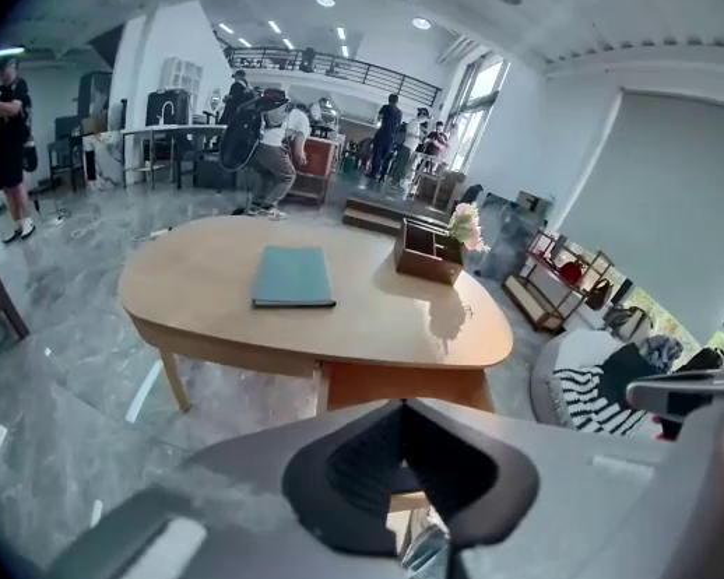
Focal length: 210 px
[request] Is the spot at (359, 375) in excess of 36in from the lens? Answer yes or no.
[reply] no
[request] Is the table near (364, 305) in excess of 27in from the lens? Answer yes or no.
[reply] no
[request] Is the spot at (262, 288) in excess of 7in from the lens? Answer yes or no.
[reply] yes
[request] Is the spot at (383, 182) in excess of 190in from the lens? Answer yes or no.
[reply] no
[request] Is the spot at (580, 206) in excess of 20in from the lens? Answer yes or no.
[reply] yes
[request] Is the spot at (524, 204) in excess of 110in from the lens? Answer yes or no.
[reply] no
